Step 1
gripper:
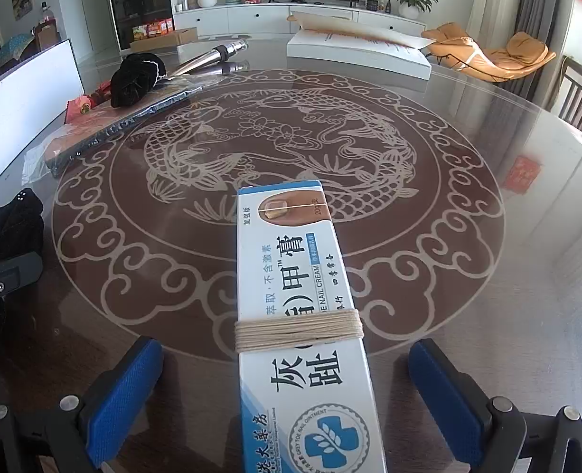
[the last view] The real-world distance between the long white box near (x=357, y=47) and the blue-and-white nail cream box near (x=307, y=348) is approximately 40.7 cm.
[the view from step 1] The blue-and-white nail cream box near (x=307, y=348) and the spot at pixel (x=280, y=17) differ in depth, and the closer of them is the blue-and-white nail cream box near (x=307, y=348).
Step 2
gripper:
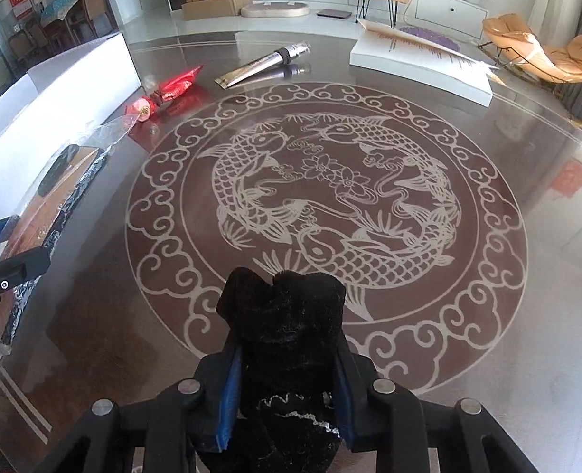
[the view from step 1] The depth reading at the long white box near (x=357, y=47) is 34.3 cm.
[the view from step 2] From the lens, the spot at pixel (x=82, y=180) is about 16.2 cm away.
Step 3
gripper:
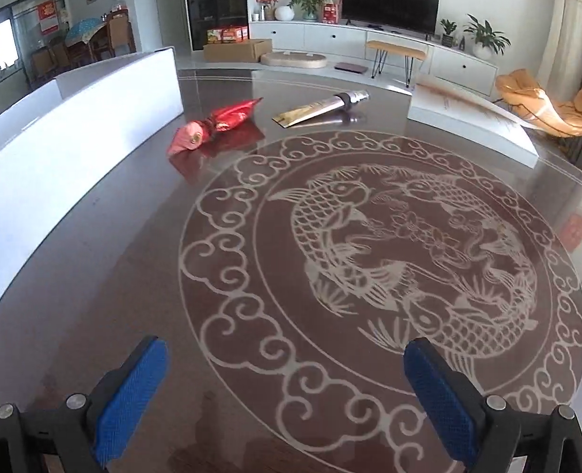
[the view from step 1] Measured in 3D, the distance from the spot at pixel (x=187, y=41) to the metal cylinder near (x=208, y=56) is 270.4 cm.
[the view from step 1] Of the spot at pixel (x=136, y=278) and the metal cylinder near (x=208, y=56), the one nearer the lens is the spot at pixel (x=136, y=278).
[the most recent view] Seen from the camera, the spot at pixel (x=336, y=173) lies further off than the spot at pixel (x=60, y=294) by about 9.3 cm.
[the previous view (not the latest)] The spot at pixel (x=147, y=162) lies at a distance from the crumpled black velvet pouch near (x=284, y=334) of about 25.2 cm.
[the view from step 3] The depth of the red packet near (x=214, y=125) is 30.1 cm.
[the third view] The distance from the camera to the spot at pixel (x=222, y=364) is 14.5 cm.
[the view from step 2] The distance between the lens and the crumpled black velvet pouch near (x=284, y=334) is 9.0 cm.
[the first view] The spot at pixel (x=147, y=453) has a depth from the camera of 8.1 cm.
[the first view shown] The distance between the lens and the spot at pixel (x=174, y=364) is 10.7 cm.
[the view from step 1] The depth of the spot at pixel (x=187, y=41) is 225.9 cm.
